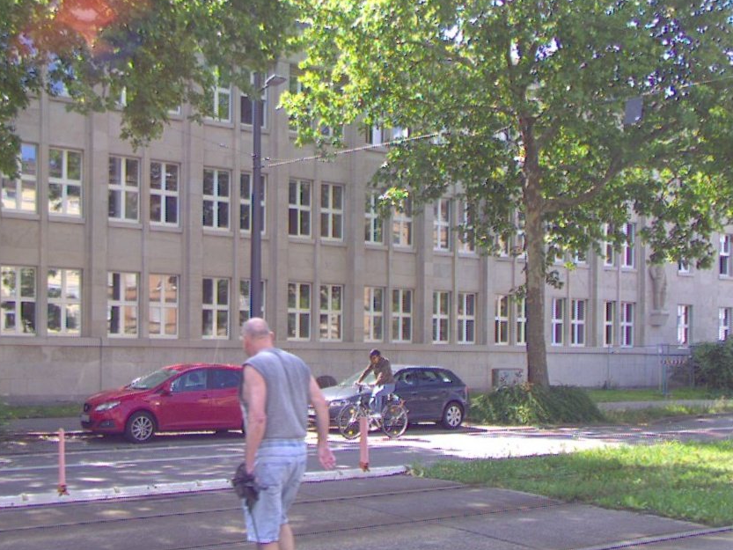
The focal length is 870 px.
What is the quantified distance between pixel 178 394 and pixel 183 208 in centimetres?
1277

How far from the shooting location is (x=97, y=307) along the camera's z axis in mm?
25556

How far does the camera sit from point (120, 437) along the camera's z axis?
49.3 ft

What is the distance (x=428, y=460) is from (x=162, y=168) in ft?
68.4

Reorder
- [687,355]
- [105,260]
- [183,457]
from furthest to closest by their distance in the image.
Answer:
[687,355] → [105,260] → [183,457]

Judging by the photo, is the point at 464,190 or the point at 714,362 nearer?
the point at 464,190

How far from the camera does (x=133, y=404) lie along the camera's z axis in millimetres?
15516

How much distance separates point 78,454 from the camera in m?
12.2

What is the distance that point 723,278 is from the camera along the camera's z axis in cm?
4600

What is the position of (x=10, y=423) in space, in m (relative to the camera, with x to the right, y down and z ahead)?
(-6.88, 2.73, 15.84)

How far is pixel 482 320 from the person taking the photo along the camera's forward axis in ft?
117

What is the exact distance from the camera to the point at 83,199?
25855 mm

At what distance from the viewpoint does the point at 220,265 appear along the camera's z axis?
28.7 meters

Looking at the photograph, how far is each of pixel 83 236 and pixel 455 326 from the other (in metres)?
16.3

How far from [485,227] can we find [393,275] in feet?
13.9

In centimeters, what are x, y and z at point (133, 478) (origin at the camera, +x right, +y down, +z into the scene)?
(-255, 213, 913)

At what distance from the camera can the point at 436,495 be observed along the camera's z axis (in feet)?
28.5

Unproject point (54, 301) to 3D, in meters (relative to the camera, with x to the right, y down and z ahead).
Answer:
(-10.85, 0.83, 28.98)

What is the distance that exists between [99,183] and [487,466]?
18508 millimetres

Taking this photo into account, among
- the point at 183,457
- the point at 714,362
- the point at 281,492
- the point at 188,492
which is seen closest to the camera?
the point at 281,492

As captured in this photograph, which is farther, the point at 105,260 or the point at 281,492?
the point at 105,260

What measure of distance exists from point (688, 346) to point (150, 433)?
29.1 metres

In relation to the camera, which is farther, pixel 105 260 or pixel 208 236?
pixel 208 236
